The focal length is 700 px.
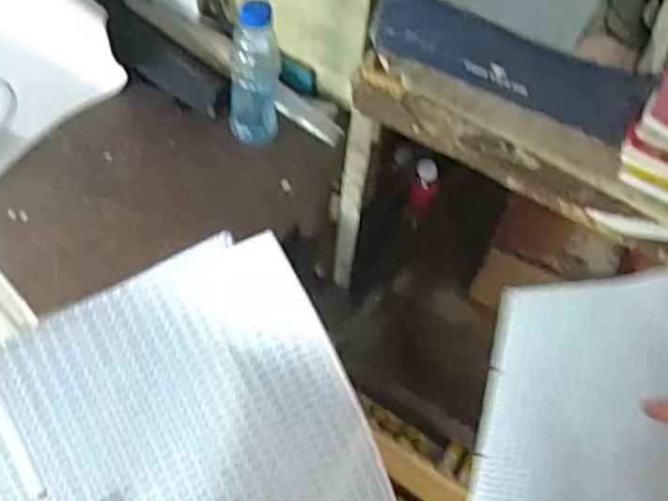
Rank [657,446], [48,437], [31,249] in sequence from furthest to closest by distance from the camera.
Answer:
1. [31,249]
2. [657,446]
3. [48,437]

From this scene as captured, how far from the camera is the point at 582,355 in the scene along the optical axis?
499 mm

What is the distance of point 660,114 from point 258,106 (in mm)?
511

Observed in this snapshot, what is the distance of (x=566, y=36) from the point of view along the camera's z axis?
782 millimetres

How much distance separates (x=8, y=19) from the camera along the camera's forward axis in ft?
3.427

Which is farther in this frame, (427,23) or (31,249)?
(31,249)

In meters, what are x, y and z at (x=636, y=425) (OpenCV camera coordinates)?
(0.194, 0.112, 0.449)

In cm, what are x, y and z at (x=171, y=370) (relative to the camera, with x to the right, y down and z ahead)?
(-8.1, 6.0, 34.9)

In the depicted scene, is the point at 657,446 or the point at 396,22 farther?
the point at 396,22

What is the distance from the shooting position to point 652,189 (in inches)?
28.68

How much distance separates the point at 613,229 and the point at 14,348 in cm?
62.6

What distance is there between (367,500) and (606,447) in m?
0.189

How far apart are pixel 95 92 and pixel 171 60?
0.126 meters

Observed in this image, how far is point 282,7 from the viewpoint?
1.028 meters

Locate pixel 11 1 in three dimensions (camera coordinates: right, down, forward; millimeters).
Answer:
(-480, -370, 1056)

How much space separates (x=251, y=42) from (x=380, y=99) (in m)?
0.214

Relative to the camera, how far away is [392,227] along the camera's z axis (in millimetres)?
1662

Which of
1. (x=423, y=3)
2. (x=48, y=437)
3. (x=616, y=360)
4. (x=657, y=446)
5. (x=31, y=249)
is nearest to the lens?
(x=48, y=437)

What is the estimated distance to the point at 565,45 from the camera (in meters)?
0.777

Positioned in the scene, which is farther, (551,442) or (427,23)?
(427,23)

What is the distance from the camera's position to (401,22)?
2.563 ft

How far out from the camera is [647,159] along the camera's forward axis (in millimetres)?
726

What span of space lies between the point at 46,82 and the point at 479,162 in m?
0.642
